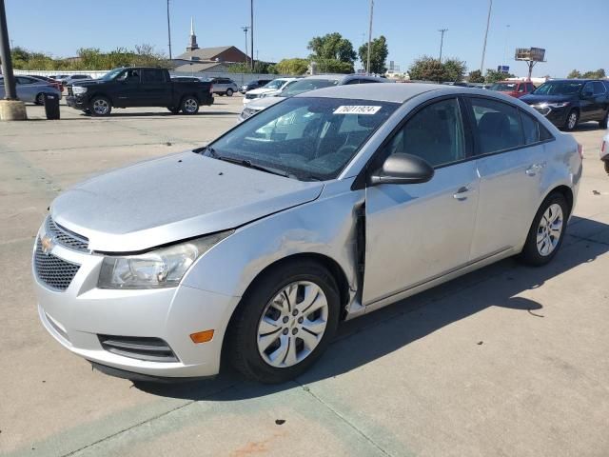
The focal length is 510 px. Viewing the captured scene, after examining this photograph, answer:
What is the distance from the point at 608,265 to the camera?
16.3 ft

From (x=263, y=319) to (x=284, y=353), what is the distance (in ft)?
0.92

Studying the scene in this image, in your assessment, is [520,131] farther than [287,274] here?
Yes

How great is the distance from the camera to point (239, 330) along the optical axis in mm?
2588

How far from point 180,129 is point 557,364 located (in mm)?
14084

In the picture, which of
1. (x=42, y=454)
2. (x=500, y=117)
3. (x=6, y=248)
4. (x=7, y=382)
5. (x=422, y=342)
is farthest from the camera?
(x=6, y=248)

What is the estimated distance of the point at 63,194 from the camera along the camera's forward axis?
10.5 feet

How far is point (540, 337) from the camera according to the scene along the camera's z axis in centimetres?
352

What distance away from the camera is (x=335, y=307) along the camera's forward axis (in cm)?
300

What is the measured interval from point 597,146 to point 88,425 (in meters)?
15.0

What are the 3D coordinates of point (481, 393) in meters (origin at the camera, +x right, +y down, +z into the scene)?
(0.99, 0.92, 2.87)

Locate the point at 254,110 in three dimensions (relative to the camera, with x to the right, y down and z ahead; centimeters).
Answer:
(-120, -282, 1230)

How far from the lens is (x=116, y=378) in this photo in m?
2.94

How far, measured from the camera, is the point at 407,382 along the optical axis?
2.95m

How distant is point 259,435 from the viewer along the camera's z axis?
2492mm

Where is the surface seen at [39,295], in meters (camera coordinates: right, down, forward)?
(-1.41, 0.36, 2.73)

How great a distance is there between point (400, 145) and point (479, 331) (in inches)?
55.7

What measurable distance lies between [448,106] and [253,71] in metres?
64.4

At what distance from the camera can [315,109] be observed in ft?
12.4

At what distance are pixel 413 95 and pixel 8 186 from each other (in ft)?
21.1

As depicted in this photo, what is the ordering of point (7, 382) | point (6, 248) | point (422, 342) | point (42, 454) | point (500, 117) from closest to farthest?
point (42, 454), point (7, 382), point (422, 342), point (500, 117), point (6, 248)

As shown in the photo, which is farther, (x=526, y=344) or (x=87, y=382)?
(x=526, y=344)

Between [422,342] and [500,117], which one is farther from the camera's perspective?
[500,117]
